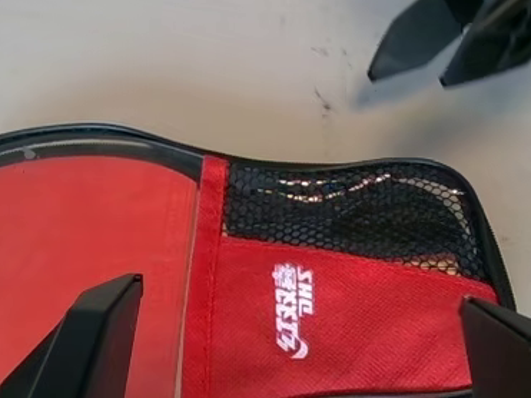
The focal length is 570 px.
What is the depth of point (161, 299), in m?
0.225
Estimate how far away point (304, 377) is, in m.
0.202
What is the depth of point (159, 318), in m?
0.220
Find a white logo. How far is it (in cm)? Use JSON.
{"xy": [291, 311], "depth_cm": 21.4}
